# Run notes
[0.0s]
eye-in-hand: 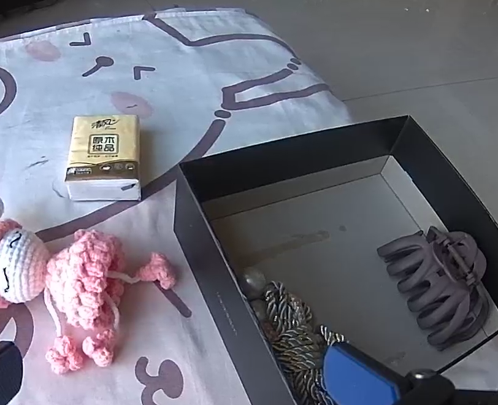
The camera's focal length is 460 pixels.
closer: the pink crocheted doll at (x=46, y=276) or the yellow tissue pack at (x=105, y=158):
the pink crocheted doll
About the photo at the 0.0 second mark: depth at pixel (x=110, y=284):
27.0 cm
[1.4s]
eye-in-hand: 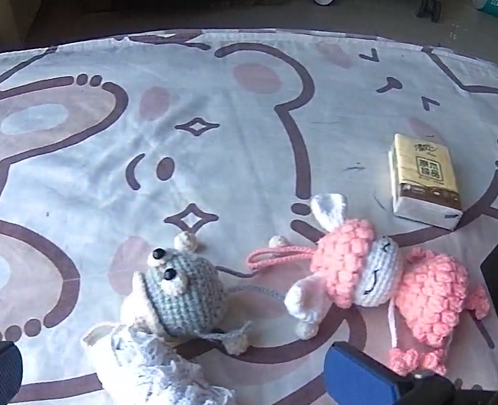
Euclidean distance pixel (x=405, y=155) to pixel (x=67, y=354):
28.9 cm
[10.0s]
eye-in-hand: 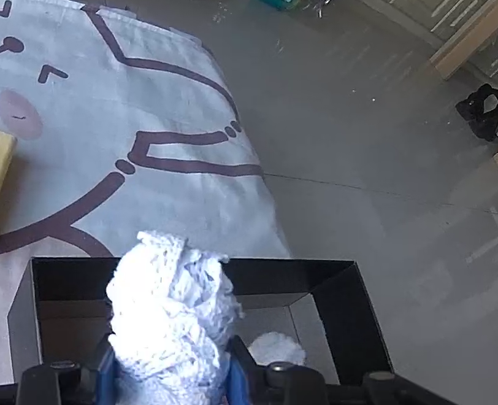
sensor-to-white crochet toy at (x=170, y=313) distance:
12.1 cm
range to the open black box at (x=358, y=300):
27.4 cm
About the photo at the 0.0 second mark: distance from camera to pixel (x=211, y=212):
32.2 cm
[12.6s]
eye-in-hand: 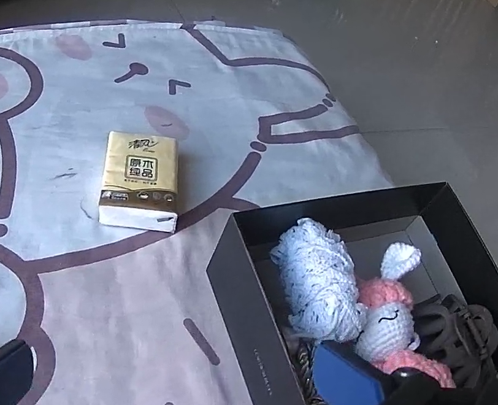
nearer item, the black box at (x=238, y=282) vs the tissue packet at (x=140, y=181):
the black box
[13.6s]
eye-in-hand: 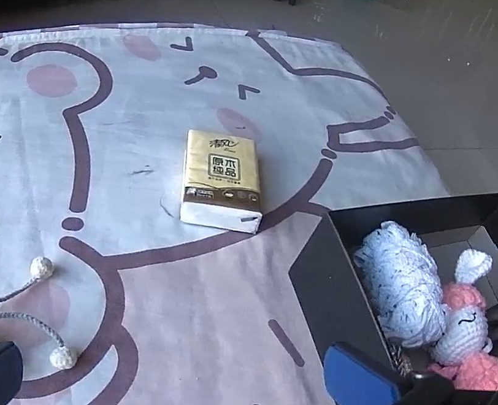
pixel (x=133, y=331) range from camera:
25.6 cm
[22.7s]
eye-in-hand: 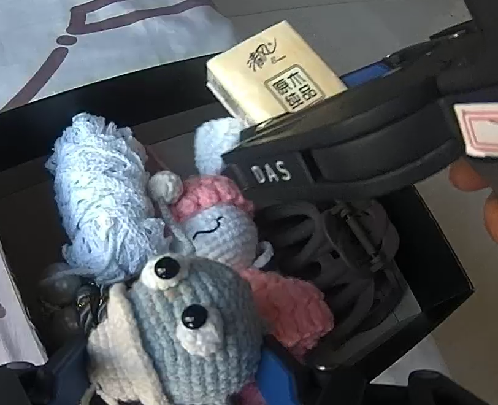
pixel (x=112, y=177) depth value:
18.5 cm
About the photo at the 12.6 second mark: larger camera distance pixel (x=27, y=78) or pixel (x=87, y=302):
pixel (x=27, y=78)
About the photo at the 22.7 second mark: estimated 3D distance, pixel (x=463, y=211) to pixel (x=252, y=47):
49.3 cm
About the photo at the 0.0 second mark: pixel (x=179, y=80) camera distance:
43.6 cm
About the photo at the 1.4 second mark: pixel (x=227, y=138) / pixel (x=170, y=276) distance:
17.6 cm
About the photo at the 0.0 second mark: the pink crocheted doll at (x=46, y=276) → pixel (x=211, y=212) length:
12.3 cm
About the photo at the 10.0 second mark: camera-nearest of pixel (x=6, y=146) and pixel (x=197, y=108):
pixel (x=6, y=146)
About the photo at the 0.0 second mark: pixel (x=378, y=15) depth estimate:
99.9 cm
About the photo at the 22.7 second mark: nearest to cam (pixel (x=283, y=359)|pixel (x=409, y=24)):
pixel (x=283, y=359)
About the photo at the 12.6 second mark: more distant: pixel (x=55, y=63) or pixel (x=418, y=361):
pixel (x=55, y=63)
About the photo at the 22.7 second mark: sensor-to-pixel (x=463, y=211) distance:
60.3 cm
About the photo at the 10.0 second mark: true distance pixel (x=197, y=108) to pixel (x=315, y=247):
33.8 cm
